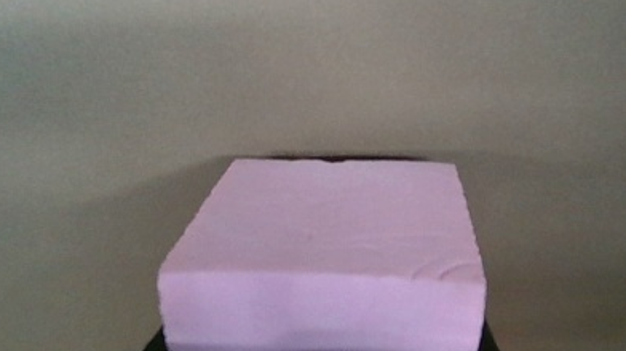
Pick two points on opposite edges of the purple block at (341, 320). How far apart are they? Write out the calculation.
Physical size ≈ 6.0 cm
Edges: (163, 320), (481, 320)
Size in pixels = 481 - 163 = 318 px
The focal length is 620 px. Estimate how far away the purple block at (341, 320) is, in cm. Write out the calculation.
Depth = focal length * physical size / size in pixels = 620 * 6.0 / 318 = 11.7 cm
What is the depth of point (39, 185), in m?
0.177
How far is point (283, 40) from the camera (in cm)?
16.8
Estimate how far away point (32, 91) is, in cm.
17.0
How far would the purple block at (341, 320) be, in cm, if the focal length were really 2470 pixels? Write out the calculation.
Depth = focal length * physical size / size in pixels = 2470 * 6.0 / 318 = 46.6 cm
